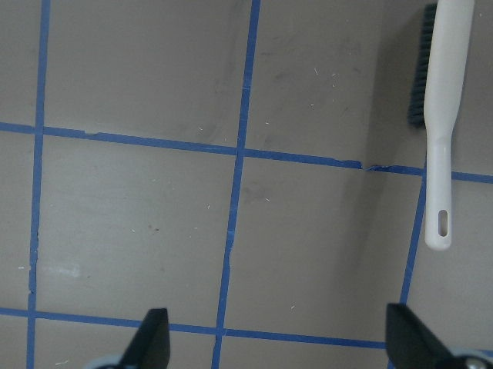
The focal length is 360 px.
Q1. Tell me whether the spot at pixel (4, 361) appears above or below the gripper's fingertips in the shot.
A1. below

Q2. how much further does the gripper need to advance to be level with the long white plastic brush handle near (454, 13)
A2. 0.234m

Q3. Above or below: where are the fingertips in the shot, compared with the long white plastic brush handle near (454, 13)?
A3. below

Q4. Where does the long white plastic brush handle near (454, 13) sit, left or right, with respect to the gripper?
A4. right

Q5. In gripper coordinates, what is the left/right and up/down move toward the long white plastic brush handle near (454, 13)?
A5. right by 0.200m, up by 0.214m

